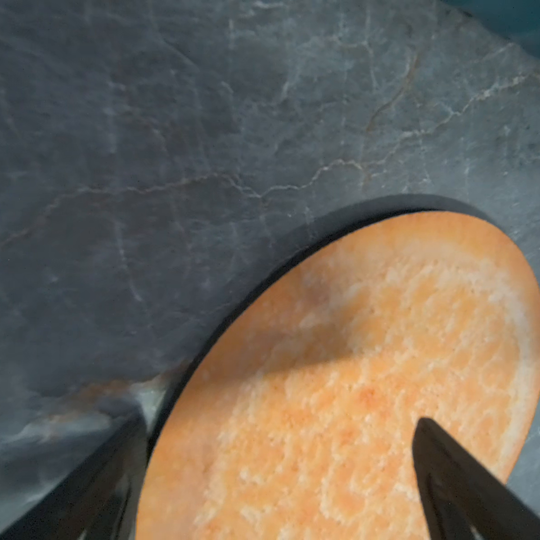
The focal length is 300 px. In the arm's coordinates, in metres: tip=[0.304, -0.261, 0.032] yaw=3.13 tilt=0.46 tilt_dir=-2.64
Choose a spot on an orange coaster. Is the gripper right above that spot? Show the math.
Orange coaster: at (398, 330)
Where the gripper would land: (257, 415)
Offset right in the image: about 0.058 m
Offset up in the image: about 0.020 m
Image right, in the arm's axes = (cos(yaw), sin(yaw)) = (cos(3.13), sin(3.13)) = (-1.000, 0.012)
Image up, in the arm's axes = (-sin(yaw), cos(yaw)) = (-0.012, -1.000)
Move = offset right * image right + offset up * image up = 0.058 * (-1.000, 0.012) + 0.020 * (-0.012, -1.000) = (-0.058, -0.019) m
New position = tip + move = (0.304, -0.261) + (-0.058, -0.019) = (0.246, -0.280) m
Distance to move = sqrt((-0.058)^2 + (-0.019)^2) = 0.061 m
Lined up (within 0.02 m)? 0.061 >= 0.02, so no
